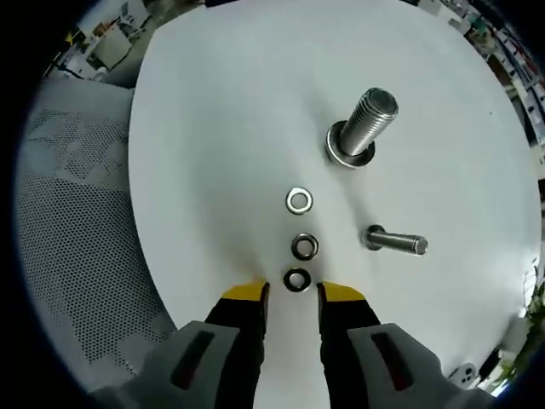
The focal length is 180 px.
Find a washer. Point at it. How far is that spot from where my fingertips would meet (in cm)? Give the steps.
Where the fingertips would meet: pixel (300, 279), depth ≈ 12.8 cm
Washer: pixel (298, 191), depth ≈ 12.9 cm
Forward = object depth - fingertip depth = 12.9 - 12.8 = 0.1 cm
Right of the fingertips ≈ -0.2 cm
Down from the fingertips ≈ -6.6 cm
Distance = sqrt(forward^2 + right^2 + down^2) = sqrt(0.1^2 + (-0.2)^2 + (-6.6)^2) = 6.6 cm
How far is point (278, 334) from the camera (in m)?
0.12
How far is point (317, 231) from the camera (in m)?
0.13
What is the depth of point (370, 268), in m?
0.12
